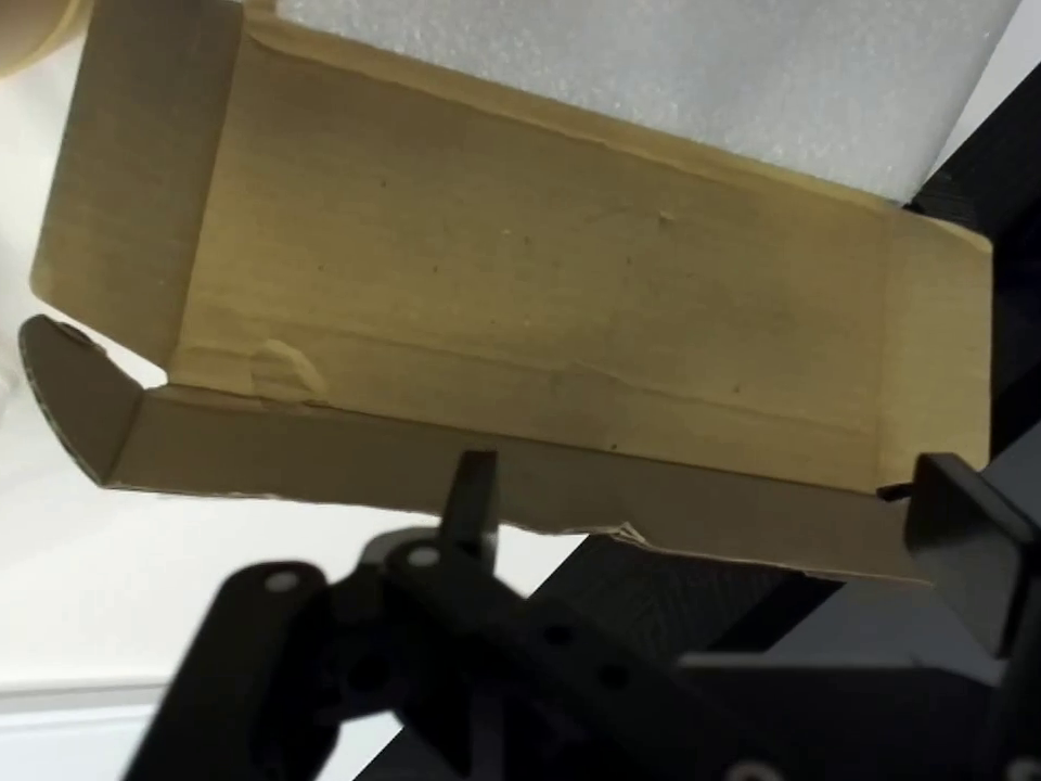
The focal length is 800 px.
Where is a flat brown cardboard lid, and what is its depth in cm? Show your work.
Pixel: (526, 282)
Edges: (42, 225), (991, 345)
Apparent size = √((991 - 42)² + (345 - 225)²) = 957 px
Real size ≈ 32.9 cm
Distance from the camera = focal length × real size / apparent size = 800 × 32.9 / 957 = 27.5 cm
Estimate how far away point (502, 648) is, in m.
0.09
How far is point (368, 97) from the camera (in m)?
0.26
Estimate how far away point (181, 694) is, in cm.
8.8
